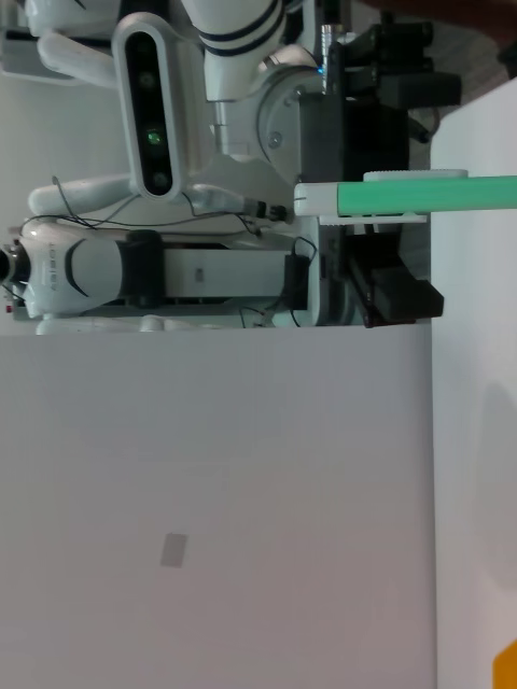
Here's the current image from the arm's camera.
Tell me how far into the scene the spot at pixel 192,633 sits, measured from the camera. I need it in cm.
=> 61.1 centimeters.
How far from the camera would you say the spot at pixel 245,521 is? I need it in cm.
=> 62.2 centimeters.
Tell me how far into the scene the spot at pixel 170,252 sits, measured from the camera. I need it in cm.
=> 227.9 centimeters.
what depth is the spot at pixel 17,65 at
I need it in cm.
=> 234.2 centimeters.
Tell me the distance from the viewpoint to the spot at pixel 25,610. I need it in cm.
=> 57.1 centimeters.
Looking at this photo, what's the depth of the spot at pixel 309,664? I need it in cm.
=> 64.1 centimeters.
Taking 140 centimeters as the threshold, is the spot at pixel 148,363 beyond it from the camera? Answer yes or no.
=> No.
